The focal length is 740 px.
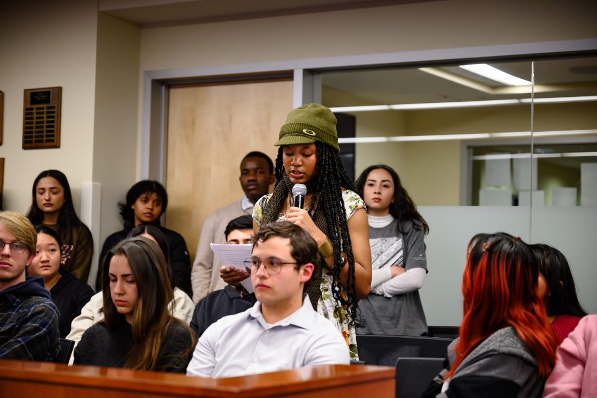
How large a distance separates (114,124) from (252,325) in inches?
140

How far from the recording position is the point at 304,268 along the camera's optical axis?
2.29m

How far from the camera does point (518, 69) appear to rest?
471 cm

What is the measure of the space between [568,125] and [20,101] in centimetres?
395

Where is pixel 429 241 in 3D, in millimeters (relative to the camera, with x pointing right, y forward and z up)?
(870, 4898, -282)

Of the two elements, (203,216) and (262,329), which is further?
(203,216)

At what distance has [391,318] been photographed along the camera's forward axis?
4.05m

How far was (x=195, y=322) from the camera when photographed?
129 inches

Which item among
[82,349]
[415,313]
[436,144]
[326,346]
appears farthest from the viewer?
[436,144]

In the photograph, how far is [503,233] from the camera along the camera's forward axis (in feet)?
7.18

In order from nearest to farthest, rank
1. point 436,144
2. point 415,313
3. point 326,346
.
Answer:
point 326,346, point 415,313, point 436,144

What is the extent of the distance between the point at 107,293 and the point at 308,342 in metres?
0.91

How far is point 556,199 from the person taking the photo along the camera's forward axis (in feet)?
15.0

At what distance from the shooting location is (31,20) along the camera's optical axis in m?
5.61

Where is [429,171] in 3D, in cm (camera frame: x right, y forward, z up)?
(87, 489, 19)

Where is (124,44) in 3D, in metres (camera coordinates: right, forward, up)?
(-1.32, 5.57, 1.17)

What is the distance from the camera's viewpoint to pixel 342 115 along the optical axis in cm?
516

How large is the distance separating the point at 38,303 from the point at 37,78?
326cm

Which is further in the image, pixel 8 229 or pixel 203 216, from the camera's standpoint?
pixel 203 216

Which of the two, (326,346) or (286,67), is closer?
(326,346)

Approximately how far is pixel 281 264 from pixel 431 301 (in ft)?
9.24

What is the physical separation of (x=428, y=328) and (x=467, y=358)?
8.72 ft

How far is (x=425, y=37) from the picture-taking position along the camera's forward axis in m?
4.85
